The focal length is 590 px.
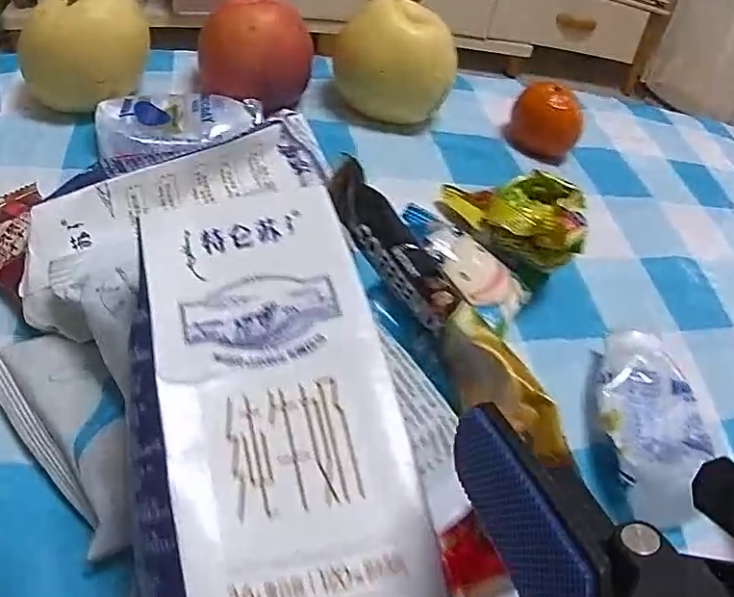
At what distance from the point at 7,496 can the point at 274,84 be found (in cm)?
26.3

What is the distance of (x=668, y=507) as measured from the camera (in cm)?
20.6

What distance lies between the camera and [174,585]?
107 mm

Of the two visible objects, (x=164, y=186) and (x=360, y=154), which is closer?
(x=164, y=186)

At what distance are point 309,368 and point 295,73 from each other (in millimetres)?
248

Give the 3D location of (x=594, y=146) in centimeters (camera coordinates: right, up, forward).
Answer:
(18.0, 10.9, 42.1)

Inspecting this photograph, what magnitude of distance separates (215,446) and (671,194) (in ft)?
1.334

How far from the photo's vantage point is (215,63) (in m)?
0.319

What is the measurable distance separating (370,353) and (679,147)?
457mm

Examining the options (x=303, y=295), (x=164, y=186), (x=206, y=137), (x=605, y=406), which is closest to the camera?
(x=303, y=295)

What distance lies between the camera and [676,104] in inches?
63.26

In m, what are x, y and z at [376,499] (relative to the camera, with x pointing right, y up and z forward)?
(0.004, -0.043, 0.121)

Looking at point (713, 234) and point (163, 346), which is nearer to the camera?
point (163, 346)

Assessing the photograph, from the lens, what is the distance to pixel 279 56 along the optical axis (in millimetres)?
319

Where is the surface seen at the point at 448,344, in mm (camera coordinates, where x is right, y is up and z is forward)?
(28, -15, 197)

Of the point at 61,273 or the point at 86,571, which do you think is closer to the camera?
the point at 86,571

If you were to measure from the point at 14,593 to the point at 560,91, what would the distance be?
1.312ft

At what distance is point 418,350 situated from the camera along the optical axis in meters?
0.212

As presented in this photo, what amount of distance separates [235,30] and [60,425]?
245 mm

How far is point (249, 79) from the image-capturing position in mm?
320

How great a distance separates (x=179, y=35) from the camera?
1.236m

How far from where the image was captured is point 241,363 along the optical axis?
132 millimetres

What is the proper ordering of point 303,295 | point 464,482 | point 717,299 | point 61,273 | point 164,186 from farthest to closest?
1. point 717,299
2. point 164,186
3. point 61,273
4. point 303,295
5. point 464,482
